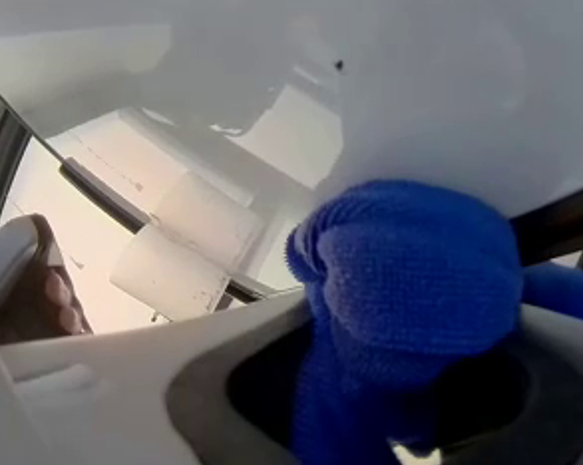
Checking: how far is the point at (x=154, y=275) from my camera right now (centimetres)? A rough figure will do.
30cm.
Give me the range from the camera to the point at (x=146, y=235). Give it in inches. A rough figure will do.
12in.
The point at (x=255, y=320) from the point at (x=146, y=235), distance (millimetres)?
250mm.
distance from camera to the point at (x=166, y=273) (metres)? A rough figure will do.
0.31m.
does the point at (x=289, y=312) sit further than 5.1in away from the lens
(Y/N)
N.
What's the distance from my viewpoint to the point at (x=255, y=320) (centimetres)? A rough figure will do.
10cm.
